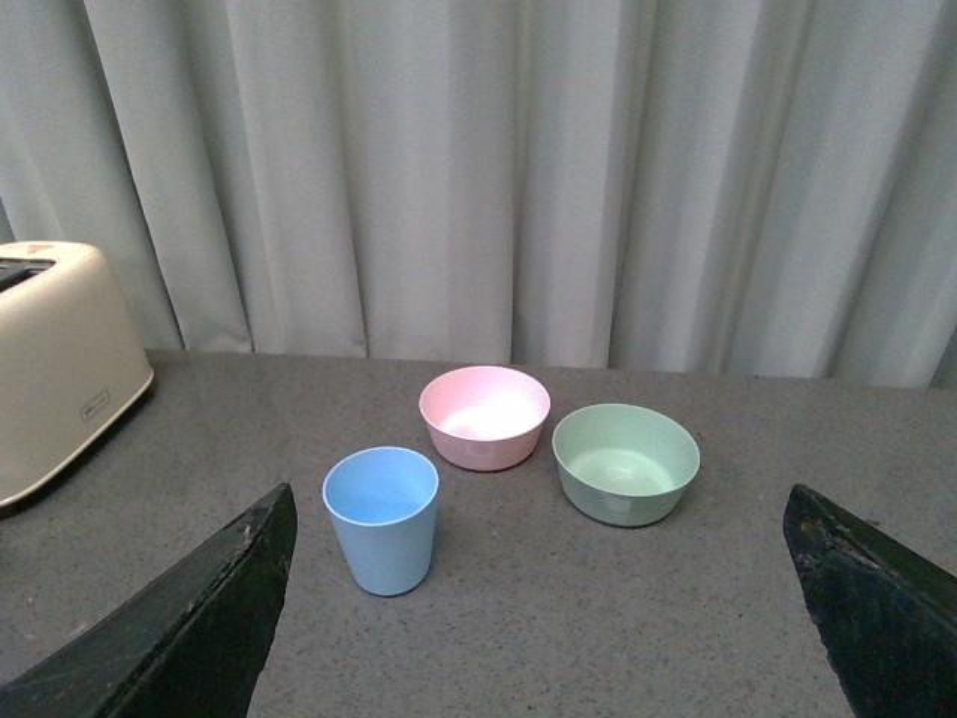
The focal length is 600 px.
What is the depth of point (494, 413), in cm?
59.8
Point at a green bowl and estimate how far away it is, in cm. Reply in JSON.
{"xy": [630, 462], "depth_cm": 53.4}
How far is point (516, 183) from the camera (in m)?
0.622
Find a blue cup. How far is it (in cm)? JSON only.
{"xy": [380, 492], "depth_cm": 43.3}
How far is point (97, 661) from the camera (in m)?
0.062
